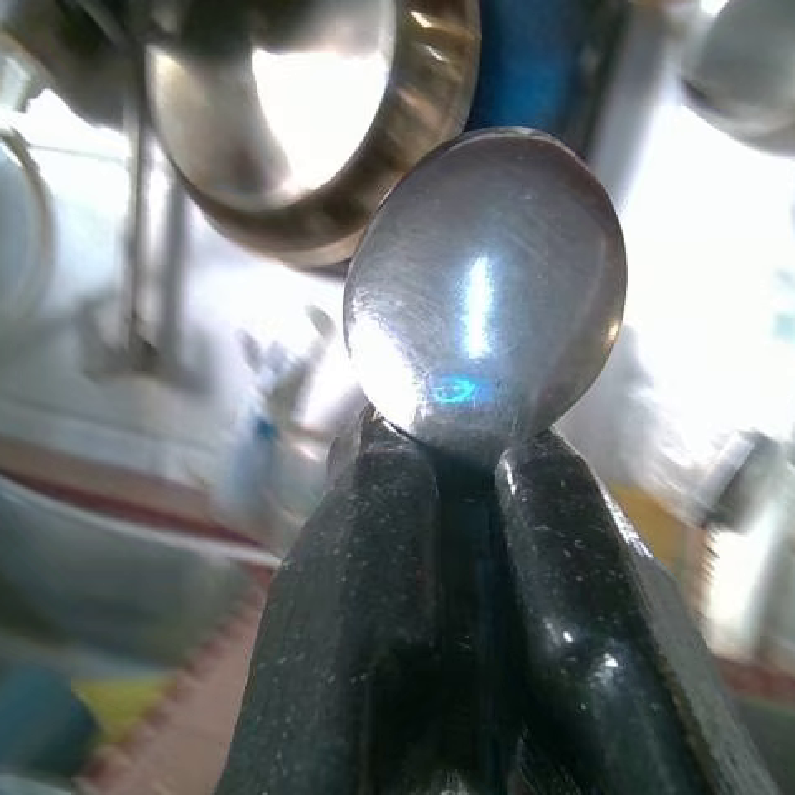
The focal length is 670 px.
1. Can you tell whether the spoon at <486, 280> is broader than 3 cm?
A) No
B) Yes
B
2. Tell me how far into the scene the spoon at <486, 280> sits, measured from the camera.
A) 8.4 cm
B) 12.9 cm
C) 5.5 cm
A
